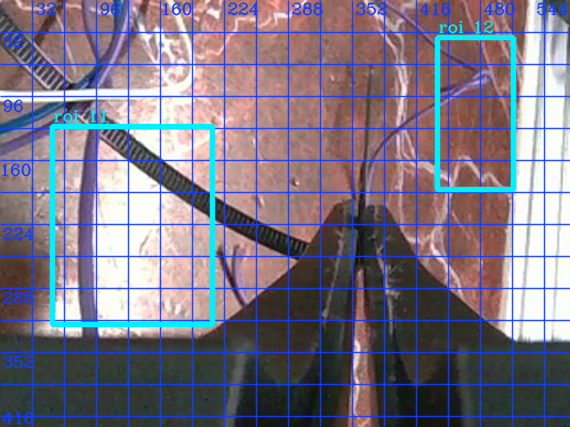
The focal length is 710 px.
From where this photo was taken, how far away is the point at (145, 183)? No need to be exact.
About 18 centimetres
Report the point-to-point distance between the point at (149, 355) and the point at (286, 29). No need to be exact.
About 20 centimetres
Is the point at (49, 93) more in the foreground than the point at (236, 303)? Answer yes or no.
Yes
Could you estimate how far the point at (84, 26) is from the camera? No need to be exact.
About 18 centimetres
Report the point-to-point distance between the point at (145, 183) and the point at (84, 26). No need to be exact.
About 4 centimetres
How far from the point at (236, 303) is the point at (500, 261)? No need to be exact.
About 14 centimetres
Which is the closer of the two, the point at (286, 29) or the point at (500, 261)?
The point at (286, 29)
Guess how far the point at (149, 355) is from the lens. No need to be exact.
About 4 centimetres
